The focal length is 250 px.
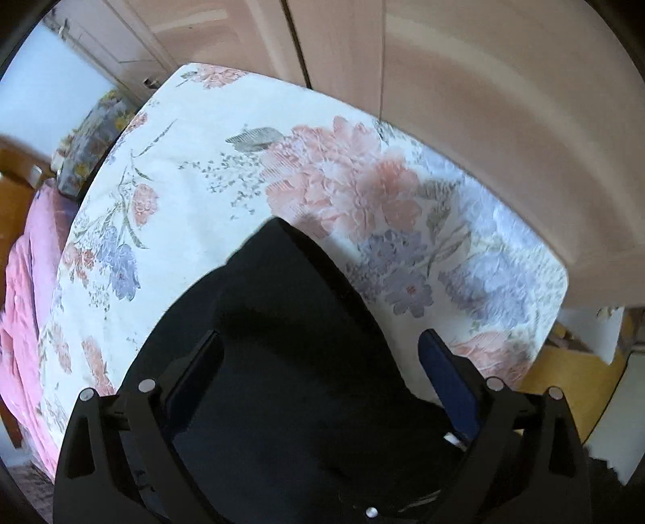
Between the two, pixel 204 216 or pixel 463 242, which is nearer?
pixel 463 242

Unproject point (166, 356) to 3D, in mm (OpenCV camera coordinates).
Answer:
(-117, 68, 152)

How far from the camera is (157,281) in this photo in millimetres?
200

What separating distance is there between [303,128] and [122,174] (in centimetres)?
24.4

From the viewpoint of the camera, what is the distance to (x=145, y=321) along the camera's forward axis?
0.649ft

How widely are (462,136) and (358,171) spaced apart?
89 mm

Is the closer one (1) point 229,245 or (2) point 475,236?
(2) point 475,236

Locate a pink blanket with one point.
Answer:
(28,290)

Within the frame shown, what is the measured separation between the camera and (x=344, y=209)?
0.593 ft

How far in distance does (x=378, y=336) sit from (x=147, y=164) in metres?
0.301

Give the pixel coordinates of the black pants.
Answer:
[290,343]

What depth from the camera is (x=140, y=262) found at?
206 millimetres

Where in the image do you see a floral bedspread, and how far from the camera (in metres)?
(194, 169), 0.208 metres

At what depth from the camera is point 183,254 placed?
0.198m

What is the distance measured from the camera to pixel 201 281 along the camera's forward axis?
7.25 inches

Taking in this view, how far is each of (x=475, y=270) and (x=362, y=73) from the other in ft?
0.579

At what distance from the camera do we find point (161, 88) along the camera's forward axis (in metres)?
0.245

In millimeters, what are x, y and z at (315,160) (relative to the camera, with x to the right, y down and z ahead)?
(-5, -86, 189)

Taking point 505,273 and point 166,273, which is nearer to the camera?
point 505,273

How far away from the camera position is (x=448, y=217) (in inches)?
6.66
